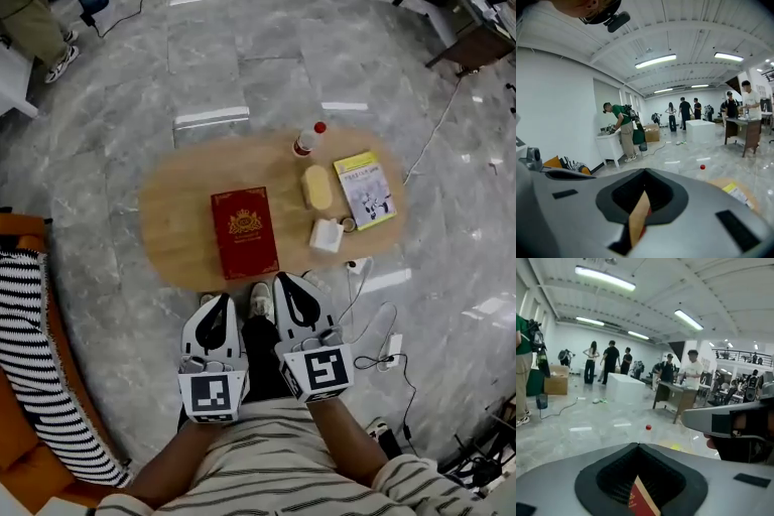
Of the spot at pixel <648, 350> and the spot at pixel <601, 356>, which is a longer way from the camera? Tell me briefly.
The spot at pixel <648, 350> is the more distant one.
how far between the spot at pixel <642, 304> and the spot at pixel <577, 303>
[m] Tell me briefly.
~2.21 m
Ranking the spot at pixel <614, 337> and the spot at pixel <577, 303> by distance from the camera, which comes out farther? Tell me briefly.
The spot at pixel <614, 337>.
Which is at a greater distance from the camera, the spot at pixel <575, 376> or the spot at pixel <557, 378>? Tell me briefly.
The spot at pixel <575, 376> lies farther out.
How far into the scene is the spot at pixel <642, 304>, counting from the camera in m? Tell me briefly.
It's 2.84 m away.
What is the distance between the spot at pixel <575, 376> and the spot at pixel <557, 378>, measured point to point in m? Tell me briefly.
Best guess: 2.49 m.
